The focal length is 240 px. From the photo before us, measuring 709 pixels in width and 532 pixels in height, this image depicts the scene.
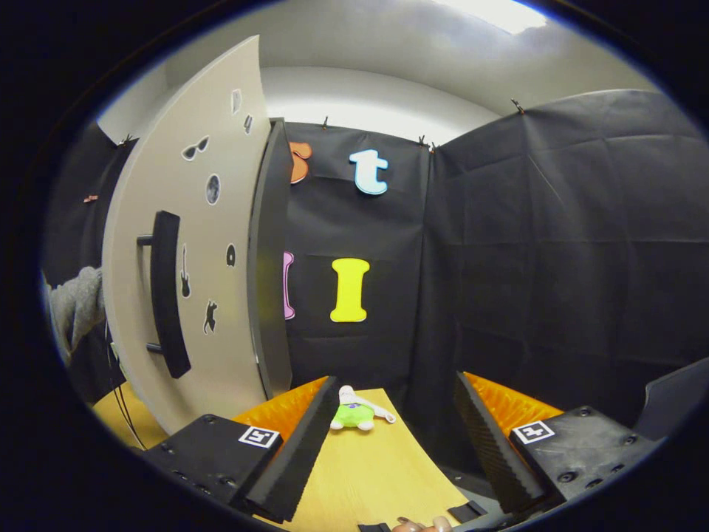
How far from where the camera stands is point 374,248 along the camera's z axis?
1.051 metres

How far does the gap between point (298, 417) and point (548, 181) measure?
2.803ft

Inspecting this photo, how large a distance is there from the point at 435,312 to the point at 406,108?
1368mm

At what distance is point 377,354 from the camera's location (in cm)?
103.9

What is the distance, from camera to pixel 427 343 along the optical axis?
3.238 ft

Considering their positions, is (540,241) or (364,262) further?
(364,262)

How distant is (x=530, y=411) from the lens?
0.212 feet

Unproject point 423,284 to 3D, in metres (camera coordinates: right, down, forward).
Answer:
(0.322, 0.096, 1.070)

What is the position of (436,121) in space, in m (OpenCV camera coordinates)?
(0.473, -1.052, 1.176)

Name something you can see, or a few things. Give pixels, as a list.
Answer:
- vertical dark bar handle [166, 295]
- cabinet door [229, 325]
- grey sleeve [77, 303]

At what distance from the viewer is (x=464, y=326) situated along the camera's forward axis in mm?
805

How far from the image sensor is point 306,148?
0.993m

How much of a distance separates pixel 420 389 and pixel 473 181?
1.119m

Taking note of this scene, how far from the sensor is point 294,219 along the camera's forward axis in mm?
977

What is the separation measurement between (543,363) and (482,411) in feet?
2.228

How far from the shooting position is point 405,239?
3.553 ft

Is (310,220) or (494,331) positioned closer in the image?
(494,331)
